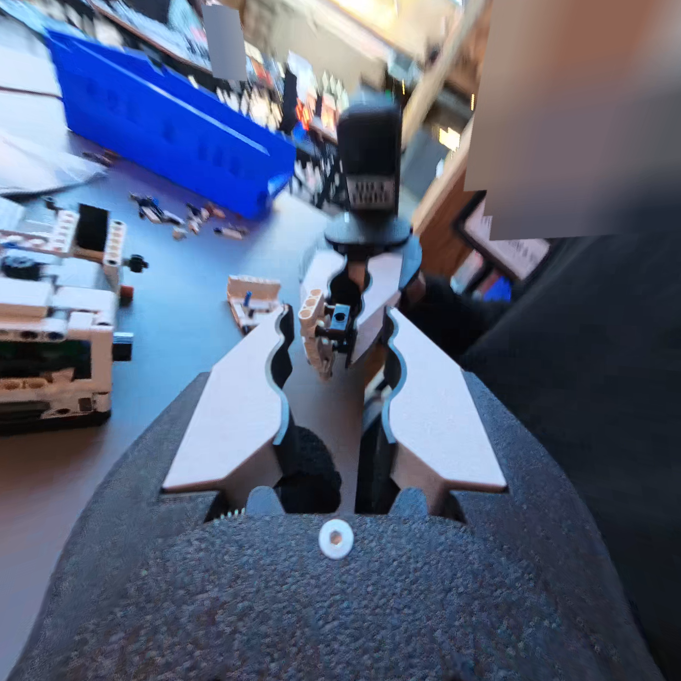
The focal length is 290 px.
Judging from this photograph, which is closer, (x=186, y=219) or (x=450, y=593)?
(x=450, y=593)

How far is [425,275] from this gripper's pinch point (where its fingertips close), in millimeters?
220

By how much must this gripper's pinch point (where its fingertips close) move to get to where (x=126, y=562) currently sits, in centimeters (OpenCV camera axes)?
(-3.7, 5.3, -10.3)

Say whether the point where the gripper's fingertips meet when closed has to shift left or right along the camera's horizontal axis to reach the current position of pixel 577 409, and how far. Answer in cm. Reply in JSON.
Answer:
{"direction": "right", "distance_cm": 15.3}

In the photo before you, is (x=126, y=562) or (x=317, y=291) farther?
(x=317, y=291)

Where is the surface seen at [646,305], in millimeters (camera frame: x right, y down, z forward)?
(190, -22, 177)

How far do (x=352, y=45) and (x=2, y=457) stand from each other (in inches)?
268.24

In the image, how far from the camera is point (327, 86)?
482.5 cm

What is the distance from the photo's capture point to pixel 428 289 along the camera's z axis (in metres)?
0.33

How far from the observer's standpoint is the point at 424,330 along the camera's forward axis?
345mm

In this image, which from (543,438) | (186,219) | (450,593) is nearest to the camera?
(450,593)

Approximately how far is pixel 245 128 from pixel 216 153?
203 millimetres

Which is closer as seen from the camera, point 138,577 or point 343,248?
point 138,577

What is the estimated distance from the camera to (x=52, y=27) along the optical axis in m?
0.34

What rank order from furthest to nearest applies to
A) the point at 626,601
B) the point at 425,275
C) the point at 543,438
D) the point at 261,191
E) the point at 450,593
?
the point at 261,191 → the point at 425,275 → the point at 543,438 → the point at 626,601 → the point at 450,593

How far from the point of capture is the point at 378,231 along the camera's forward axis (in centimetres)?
23.6

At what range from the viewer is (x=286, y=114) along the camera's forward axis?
2.76m

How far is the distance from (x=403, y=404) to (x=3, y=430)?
195 mm

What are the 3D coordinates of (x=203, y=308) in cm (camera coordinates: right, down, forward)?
(-12.8, -3.0, 26.7)

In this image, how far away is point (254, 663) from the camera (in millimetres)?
38

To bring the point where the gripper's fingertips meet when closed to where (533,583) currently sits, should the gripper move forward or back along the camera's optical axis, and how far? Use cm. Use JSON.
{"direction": "back", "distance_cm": 10.8}

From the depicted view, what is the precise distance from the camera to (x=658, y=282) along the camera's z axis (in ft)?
0.58

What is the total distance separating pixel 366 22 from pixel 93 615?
685.8 cm

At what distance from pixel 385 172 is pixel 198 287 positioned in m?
0.20

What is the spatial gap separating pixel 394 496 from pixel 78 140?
22.74 inches

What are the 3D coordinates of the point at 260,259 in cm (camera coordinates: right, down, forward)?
(-10.6, -10.8, 38.0)

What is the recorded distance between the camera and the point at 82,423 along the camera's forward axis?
0.518 feet
